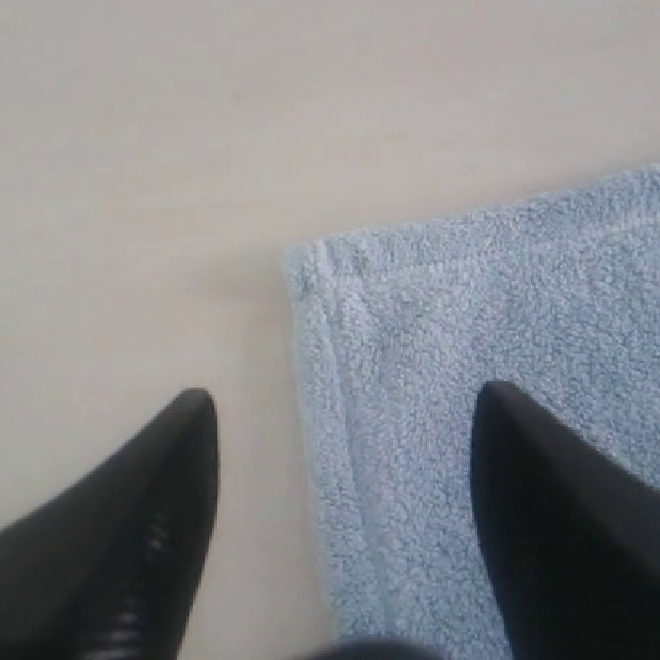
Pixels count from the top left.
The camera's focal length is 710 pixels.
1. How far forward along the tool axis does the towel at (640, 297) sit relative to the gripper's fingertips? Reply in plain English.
The towel: 14.2 centimetres.
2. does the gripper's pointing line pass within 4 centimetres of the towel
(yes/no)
no
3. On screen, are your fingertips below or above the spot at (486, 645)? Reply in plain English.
The fingertips appear above the spot at (486, 645) in the shot.
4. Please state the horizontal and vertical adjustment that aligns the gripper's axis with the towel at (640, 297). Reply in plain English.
Go 10.6 centimetres right and 2.6 centimetres down.
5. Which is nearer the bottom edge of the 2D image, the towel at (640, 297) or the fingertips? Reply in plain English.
The fingertips are closer to the bottom edge than the towel at (640, 297).
